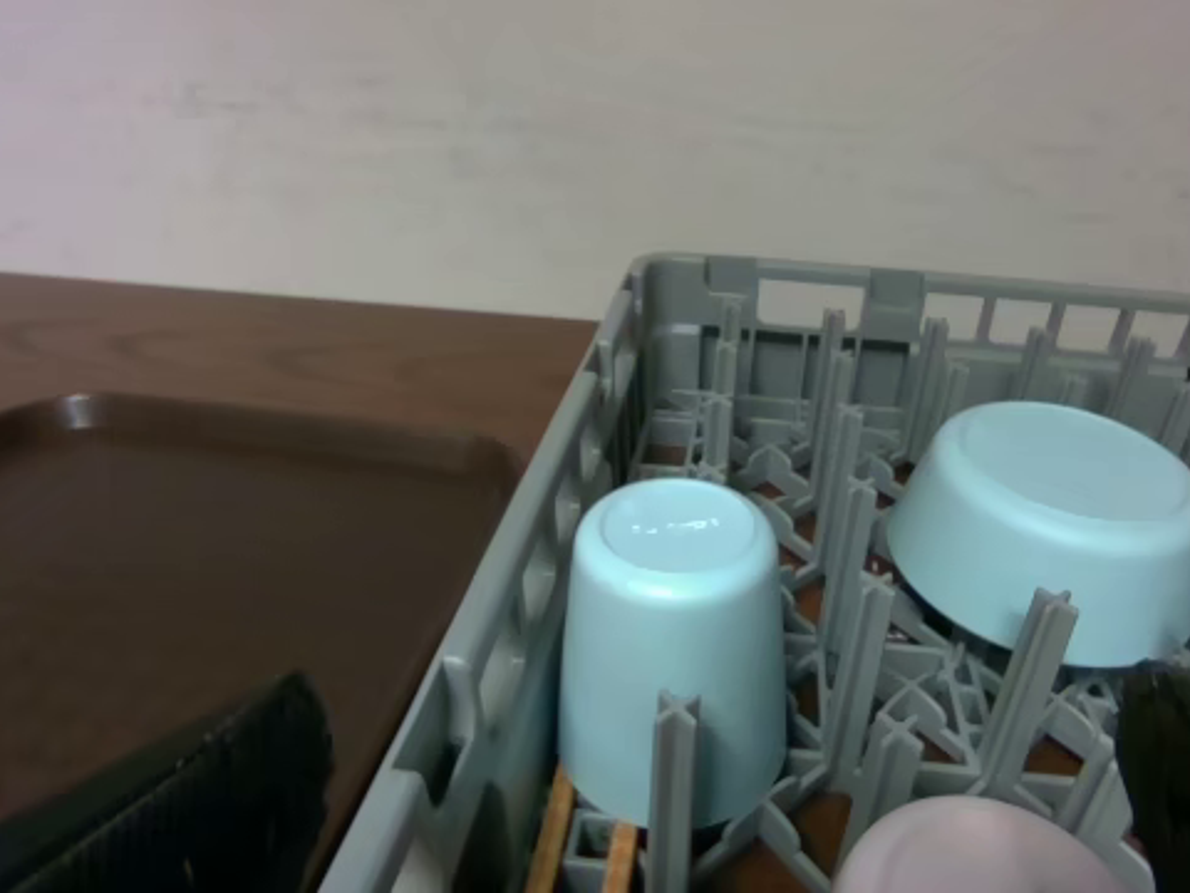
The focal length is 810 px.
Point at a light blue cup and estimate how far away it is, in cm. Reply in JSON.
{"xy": [675, 604], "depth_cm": 20.7}
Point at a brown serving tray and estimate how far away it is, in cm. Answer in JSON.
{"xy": [179, 549], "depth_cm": 36.4}
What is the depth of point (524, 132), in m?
0.562
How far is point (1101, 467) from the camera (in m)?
0.294
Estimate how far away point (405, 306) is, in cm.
63.0
